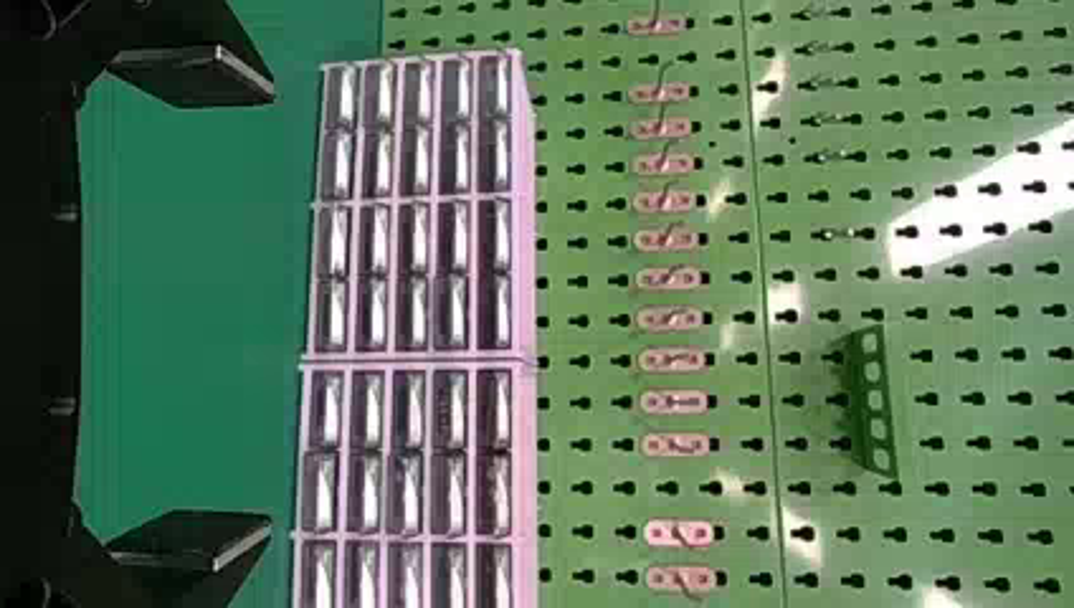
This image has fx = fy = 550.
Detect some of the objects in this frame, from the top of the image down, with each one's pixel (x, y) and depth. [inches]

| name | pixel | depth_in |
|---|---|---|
| green pegboard | [900, 163] | 26.2 |
| pink storage rack | [416, 462] | 20.3 |

